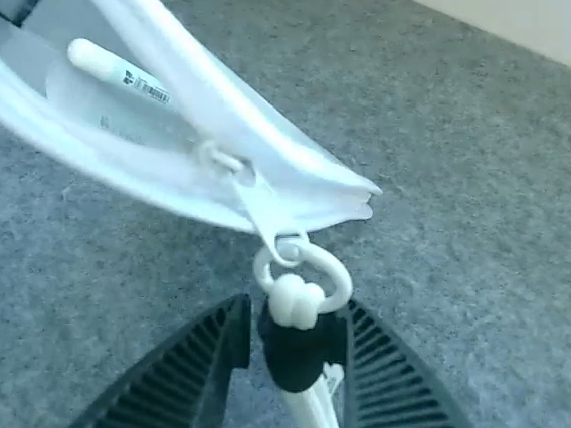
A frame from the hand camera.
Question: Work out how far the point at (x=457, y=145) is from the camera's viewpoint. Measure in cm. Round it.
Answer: About 33 cm from the camera.

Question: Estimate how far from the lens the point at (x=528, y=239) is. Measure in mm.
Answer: 273 mm from the camera.

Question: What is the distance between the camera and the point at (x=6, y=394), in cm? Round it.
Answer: Around 20 cm.

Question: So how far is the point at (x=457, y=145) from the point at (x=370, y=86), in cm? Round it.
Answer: They're about 9 cm apart.

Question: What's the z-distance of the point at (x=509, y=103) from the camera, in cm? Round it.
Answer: Maybe 36 cm.

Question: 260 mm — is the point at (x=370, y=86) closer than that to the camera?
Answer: no

